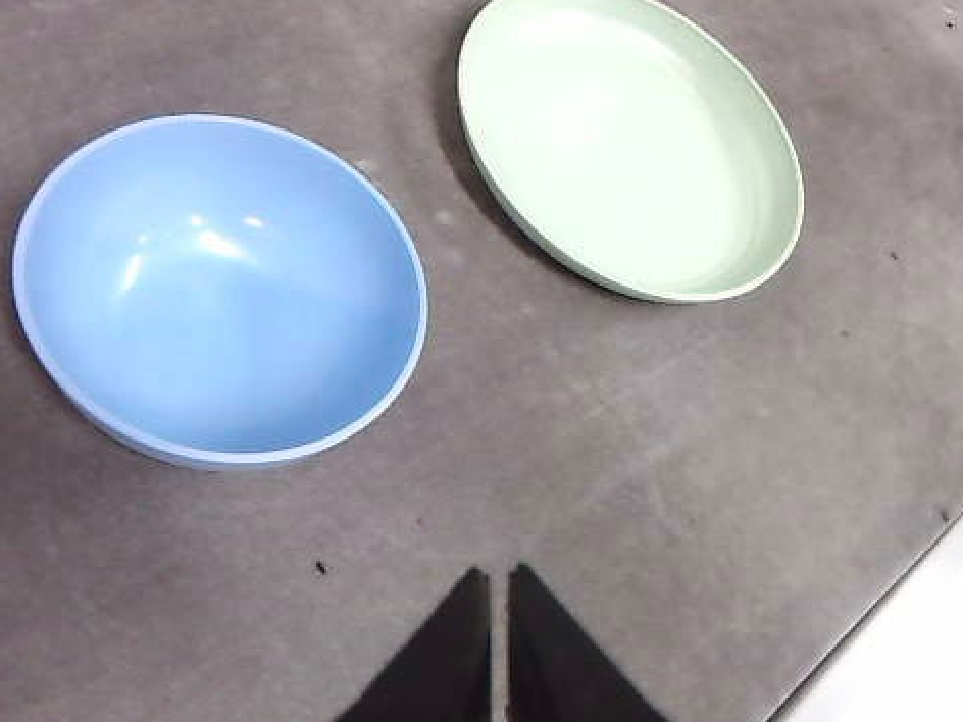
**Question:** Panning which way, right or left, would carry the blue bowl at 221,288 out of view before it ever reaches the centre?
**Answer:** right

**Question:** Which way, left or right, should you tell someone standing in front of the camera and facing it to turn so the green plate at 629,141 is straight ahead?
**Answer:** left

**Question:** After the wrist spins the camera 180 degrees about its viewing axis, where does the blue bowl at 221,288 appear, left or right?
**Answer:** right

